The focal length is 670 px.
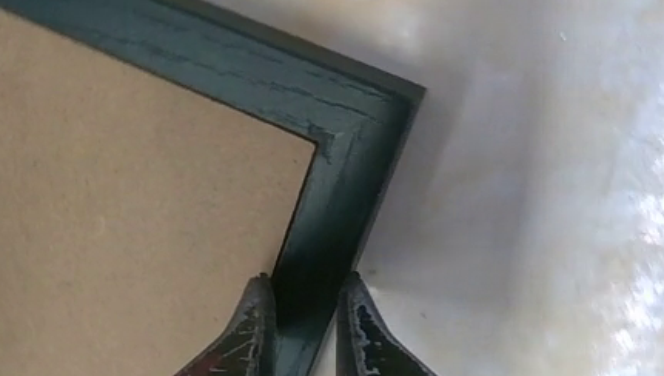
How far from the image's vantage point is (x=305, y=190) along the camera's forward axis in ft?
0.477

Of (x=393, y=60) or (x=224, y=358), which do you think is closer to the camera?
(x=224, y=358)

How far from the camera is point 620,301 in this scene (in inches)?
5.52

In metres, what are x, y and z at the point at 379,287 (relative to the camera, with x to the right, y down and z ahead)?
(0.011, 0.023, 0.155)

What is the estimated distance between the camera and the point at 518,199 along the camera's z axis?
14.0 centimetres

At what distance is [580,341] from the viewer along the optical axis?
0.145m

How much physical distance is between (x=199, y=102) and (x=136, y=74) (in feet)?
0.053

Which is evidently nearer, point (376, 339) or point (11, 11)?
point (376, 339)

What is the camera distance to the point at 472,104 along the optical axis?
13.7 centimetres

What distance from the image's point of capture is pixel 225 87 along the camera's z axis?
14.3 centimetres

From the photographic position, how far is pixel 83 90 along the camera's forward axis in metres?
0.155

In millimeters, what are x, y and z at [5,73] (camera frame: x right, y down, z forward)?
(-78, -28, 160)

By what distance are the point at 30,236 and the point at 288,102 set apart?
82mm

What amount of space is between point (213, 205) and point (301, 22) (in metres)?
0.046

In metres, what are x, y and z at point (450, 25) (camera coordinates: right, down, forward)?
(0.024, -0.032, 0.133)

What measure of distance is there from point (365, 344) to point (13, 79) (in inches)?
4.42

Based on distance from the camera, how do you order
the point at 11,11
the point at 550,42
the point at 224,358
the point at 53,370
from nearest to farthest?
the point at 224,358
the point at 550,42
the point at 11,11
the point at 53,370

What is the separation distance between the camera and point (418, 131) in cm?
14.2

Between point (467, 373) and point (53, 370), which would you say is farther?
point (53, 370)

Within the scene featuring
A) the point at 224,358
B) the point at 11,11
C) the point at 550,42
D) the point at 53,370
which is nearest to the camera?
the point at 224,358

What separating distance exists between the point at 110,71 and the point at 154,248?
0.043 metres

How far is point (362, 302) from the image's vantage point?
12.3cm
